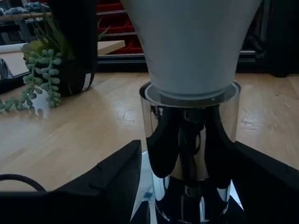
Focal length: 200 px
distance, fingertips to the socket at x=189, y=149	30 mm.
